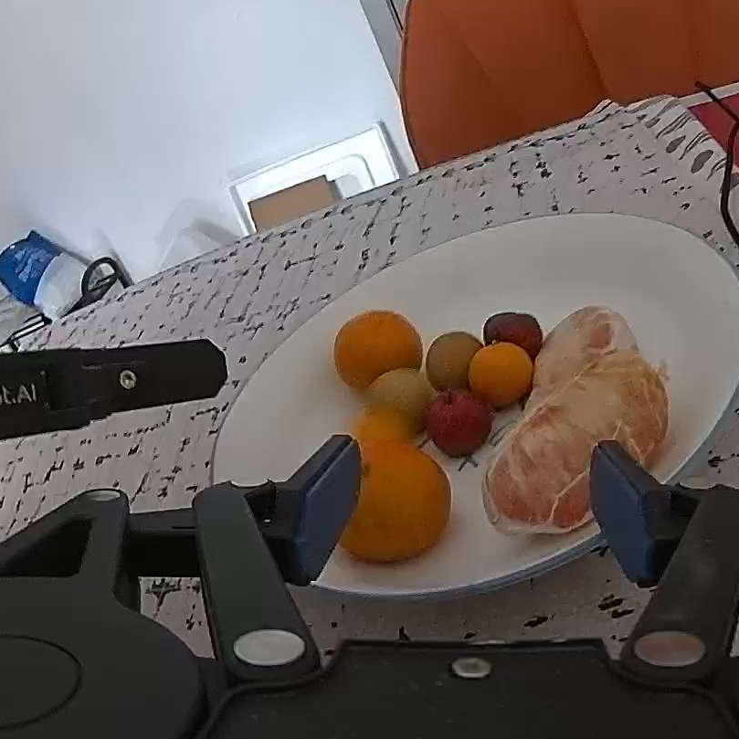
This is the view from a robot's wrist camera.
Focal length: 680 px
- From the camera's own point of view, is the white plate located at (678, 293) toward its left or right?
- Right
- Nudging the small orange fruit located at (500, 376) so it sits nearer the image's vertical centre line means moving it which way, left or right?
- Left
